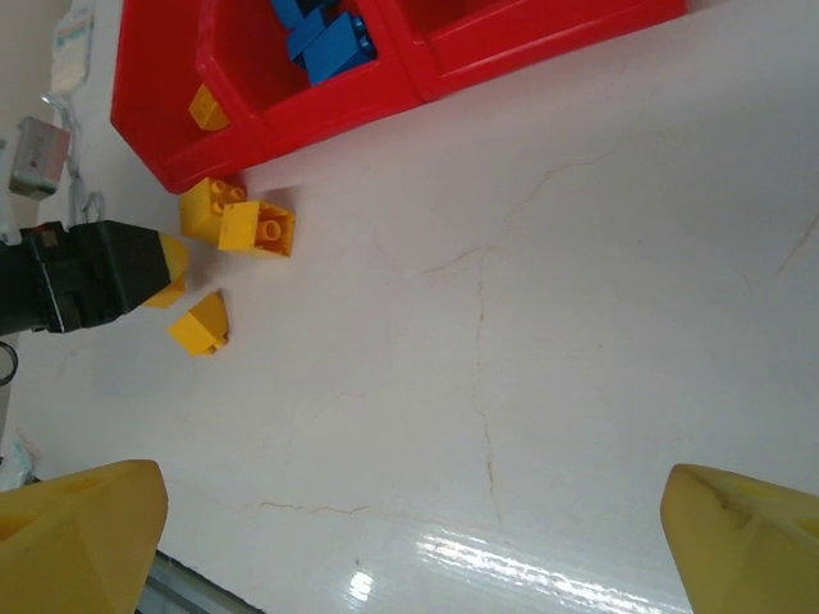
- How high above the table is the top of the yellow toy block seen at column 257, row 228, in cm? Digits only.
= 3.2
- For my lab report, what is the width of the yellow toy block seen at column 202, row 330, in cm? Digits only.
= 3.9
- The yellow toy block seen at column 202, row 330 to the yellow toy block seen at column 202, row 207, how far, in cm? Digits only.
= 8.8
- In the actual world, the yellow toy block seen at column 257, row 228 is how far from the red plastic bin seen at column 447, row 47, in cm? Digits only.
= 16.7
